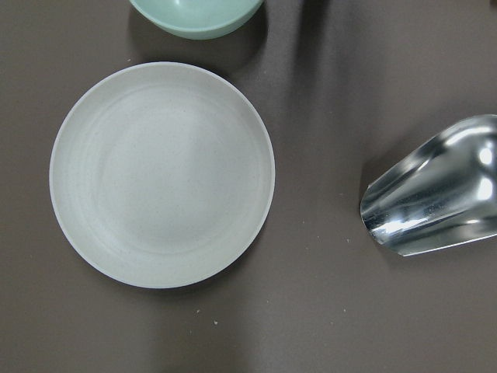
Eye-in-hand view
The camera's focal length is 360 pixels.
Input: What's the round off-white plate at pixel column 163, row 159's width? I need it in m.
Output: 0.200 metres wide.
